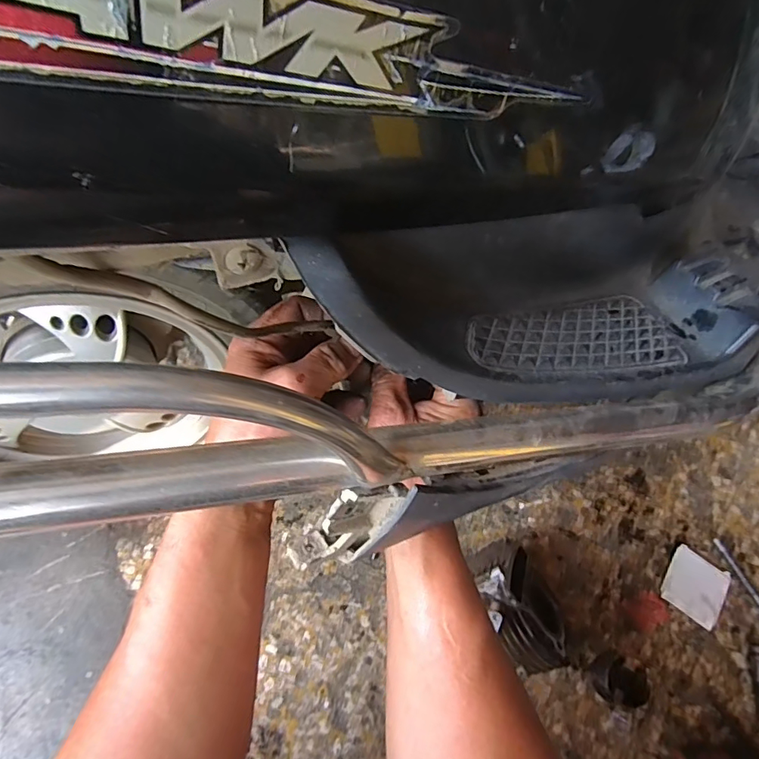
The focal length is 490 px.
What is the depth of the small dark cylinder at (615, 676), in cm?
55.1
